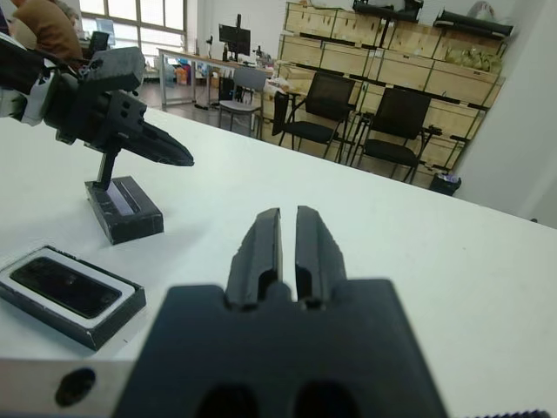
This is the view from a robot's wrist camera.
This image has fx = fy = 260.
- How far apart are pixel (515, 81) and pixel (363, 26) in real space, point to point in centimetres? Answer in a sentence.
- I'd say 147 cm.
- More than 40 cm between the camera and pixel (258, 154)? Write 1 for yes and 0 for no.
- 1
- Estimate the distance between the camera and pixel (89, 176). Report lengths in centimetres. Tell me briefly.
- Close to 39 cm.
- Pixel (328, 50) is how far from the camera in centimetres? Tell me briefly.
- Roughly 280 cm.
